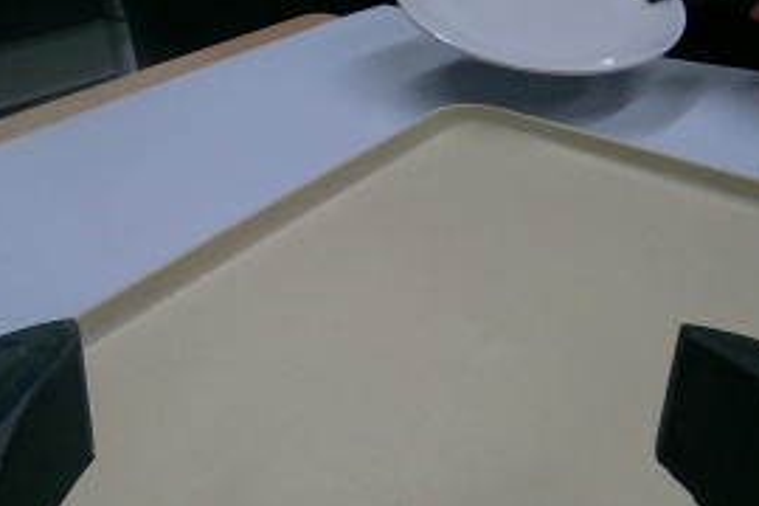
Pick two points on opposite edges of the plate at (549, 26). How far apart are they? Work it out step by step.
Actual size ≈ 17.7 cm
Edge pixels: (420, 26), (681, 26)
Size in pixels = 681 - 420 = 261 px
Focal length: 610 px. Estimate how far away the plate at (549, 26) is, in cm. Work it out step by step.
Distance from the camera = focal length × actual size / size in pixels = 610 × 17.7 / 261 = 41.4 cm
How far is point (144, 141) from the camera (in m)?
0.42
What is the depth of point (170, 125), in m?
0.45
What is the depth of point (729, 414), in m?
0.08
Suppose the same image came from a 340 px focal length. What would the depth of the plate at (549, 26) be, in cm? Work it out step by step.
Distance from the camera = focal length × actual size / size in pixels = 340 × 17.7 / 261 = 23.1 cm
